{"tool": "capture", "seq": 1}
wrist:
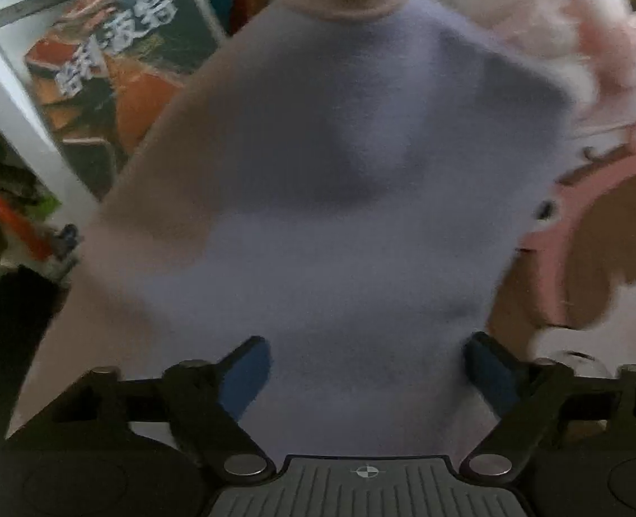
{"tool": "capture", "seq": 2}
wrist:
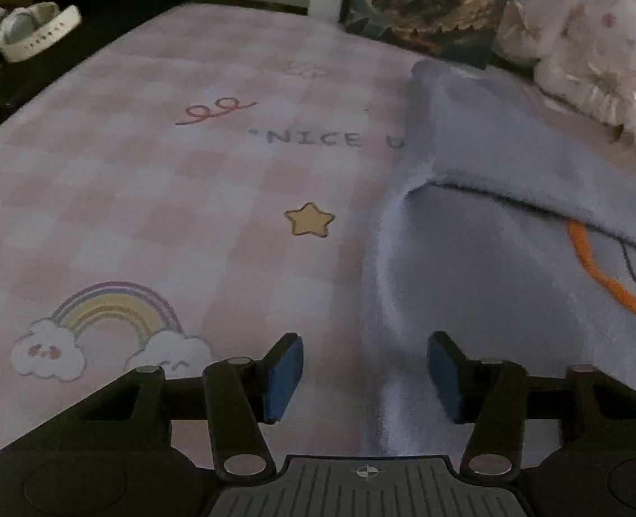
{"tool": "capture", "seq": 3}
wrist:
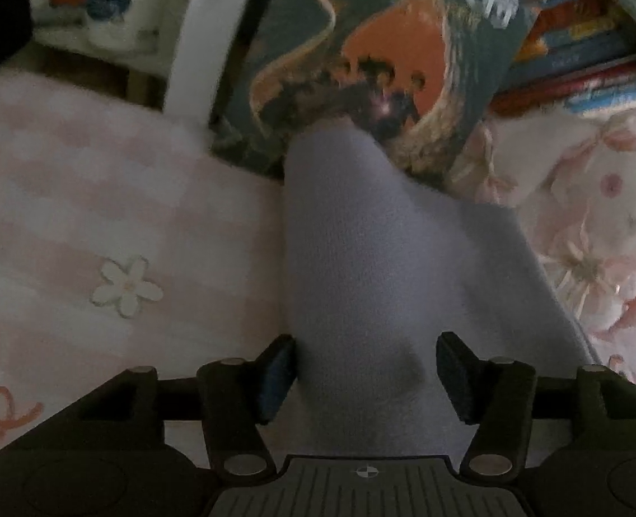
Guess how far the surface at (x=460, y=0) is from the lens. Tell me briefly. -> That's 210 millimetres.
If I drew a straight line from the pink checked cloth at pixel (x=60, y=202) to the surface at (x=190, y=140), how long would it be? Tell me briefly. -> roughly 108 millimetres
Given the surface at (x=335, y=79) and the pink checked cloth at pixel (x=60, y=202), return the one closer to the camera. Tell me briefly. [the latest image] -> Looks like the pink checked cloth at pixel (x=60, y=202).
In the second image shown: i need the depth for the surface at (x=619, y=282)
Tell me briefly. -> Somewhere near 204 millimetres.
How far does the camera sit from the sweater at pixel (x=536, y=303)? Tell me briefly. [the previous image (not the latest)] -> About 181 millimetres from the camera.
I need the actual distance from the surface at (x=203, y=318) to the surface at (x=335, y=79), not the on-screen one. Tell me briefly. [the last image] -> Roughly 162 millimetres.
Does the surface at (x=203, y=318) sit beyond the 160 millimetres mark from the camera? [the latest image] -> Yes.
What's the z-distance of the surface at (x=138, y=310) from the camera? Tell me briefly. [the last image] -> I'd estimate 189 millimetres.
